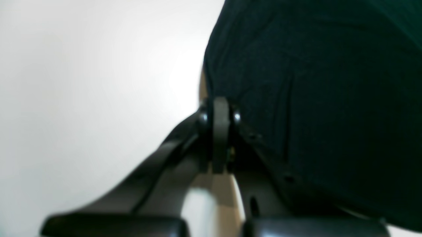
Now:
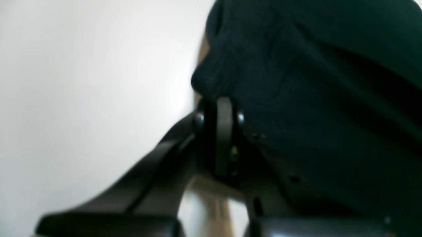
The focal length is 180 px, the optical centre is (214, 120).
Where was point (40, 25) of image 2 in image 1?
out of view
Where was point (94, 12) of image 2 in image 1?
out of view
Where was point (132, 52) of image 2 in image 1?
out of view
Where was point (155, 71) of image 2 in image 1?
out of view
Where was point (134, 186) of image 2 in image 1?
on the gripper
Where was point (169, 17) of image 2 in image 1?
out of view
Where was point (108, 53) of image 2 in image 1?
out of view
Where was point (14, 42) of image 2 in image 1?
out of view
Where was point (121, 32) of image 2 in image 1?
out of view
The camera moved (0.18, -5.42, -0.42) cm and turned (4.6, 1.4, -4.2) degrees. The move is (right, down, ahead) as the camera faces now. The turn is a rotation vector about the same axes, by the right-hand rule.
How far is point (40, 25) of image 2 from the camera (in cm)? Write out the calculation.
In image 1: out of view, so can't triangulate
Depth ≈ 15.0 cm
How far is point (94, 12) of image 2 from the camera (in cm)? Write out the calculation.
In image 1: out of view, so can't triangulate
Depth ≈ 16.2 cm
